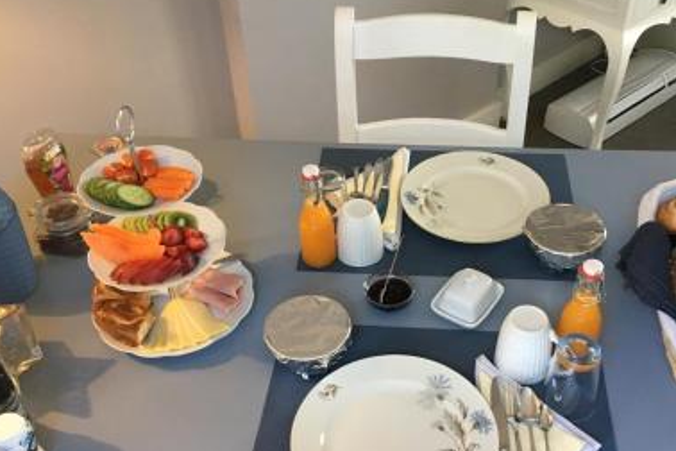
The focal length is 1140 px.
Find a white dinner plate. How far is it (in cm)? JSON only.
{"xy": [394, 444], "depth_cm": 144.1}
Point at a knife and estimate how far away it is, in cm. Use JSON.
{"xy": [505, 444], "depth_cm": 143.2}
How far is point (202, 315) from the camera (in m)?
1.569
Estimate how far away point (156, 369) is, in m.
1.540
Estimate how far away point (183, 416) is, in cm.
147.6
